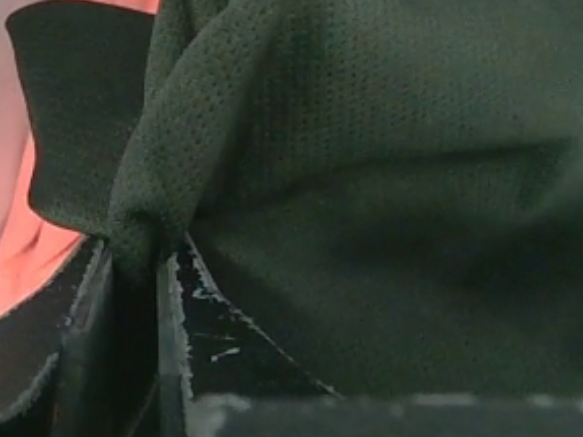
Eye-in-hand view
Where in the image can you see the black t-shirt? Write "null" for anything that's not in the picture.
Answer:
<421, 165>
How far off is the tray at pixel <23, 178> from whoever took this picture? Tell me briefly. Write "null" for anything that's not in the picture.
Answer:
null
